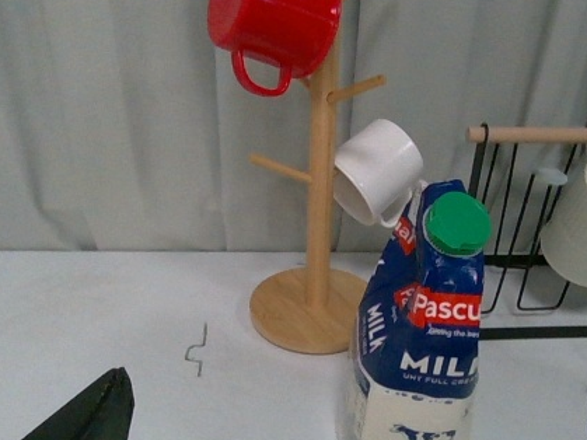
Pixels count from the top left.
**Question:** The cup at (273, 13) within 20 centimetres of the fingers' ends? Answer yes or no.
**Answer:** no

